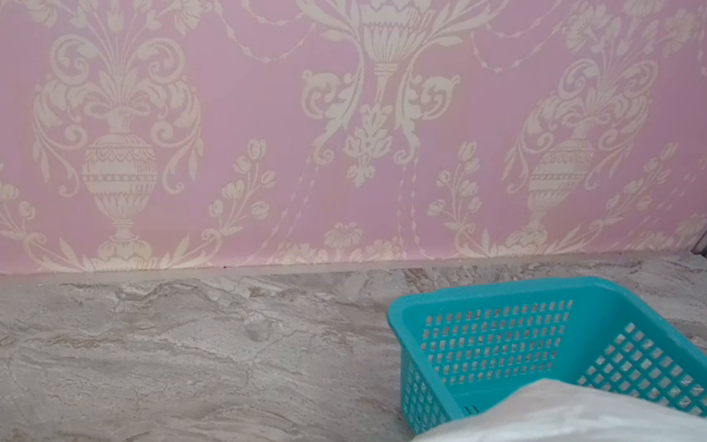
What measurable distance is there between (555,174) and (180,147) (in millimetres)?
488

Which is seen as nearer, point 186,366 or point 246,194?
point 186,366

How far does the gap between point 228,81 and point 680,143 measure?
0.61 meters

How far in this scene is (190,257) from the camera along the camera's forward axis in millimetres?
651

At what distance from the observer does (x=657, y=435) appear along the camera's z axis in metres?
0.14

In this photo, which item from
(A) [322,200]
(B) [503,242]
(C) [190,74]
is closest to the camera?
(C) [190,74]

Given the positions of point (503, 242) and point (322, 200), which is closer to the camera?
point (322, 200)

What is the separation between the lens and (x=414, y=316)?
1.646 feet

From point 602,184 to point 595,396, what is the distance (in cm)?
73.5

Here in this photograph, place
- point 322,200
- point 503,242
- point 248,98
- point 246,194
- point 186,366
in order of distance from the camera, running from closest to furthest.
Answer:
1. point 186,366
2. point 248,98
3. point 246,194
4. point 322,200
5. point 503,242

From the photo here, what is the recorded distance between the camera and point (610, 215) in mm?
866

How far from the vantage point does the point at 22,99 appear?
49.4 centimetres

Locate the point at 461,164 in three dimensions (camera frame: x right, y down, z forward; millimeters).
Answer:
(122, -60, 724)

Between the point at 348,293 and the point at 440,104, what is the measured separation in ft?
0.74

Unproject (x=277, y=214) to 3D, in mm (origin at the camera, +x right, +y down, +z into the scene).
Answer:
(-96, -7, 666)

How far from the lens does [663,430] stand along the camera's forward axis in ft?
0.46

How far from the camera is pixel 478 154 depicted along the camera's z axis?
72.5 cm

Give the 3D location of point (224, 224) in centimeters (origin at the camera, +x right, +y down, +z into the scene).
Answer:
(-15.9, 0.3, 64.6)

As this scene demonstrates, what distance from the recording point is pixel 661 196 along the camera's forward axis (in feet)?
2.90

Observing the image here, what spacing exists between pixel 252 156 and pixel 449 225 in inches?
11.51

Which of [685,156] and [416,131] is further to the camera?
[685,156]

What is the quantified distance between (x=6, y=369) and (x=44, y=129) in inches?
9.03

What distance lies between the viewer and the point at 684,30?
29.01 inches
